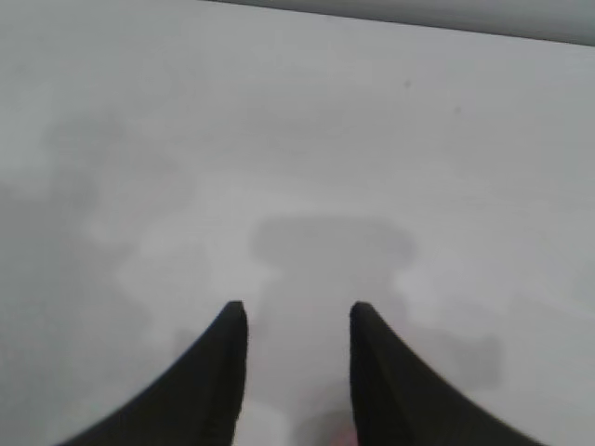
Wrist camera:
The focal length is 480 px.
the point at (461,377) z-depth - 9.9 in.
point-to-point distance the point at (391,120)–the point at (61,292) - 8.7 in.
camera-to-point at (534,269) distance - 10.7 in.
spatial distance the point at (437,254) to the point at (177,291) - 5.9 in.
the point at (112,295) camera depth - 10.7 in.
